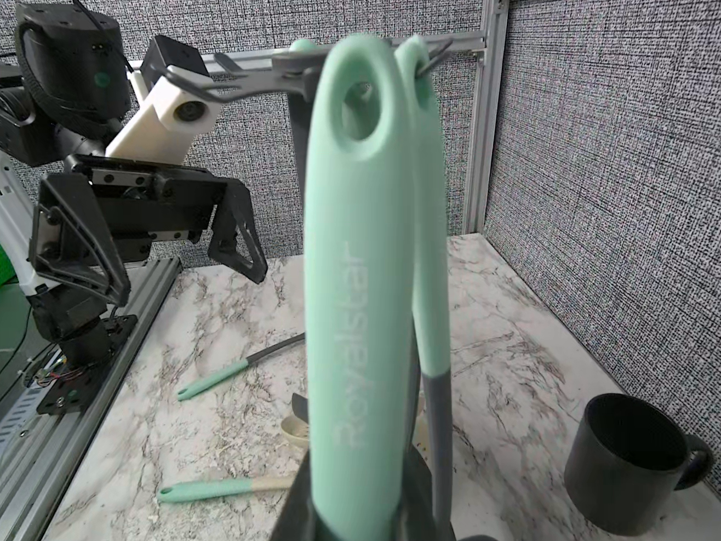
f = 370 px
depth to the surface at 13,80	33.0 cm
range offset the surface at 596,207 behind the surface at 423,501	49.4 cm
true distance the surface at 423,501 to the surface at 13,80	46.7 cm
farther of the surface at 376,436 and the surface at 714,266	the surface at 714,266
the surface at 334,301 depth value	6.3 cm
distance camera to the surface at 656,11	43.1 cm
